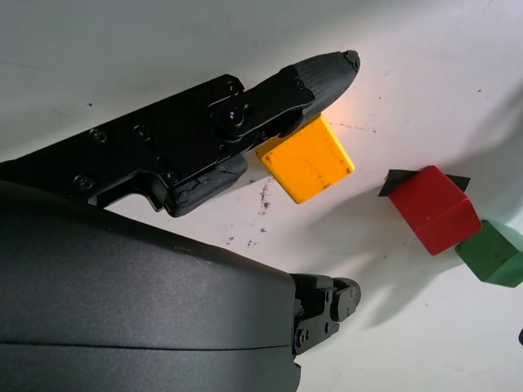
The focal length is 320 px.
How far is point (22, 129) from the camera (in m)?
0.212
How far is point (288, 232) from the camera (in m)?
0.299
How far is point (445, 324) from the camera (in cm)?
42.2
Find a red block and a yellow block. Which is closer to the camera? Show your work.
Red block: at (440, 214), depth ≈ 24.2 cm
Yellow block: at (307, 161), depth ≈ 20.1 cm
Depths: 20.1 < 24.2
Answer: yellow block
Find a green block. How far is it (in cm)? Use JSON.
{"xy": [491, 252], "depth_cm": 30.7}
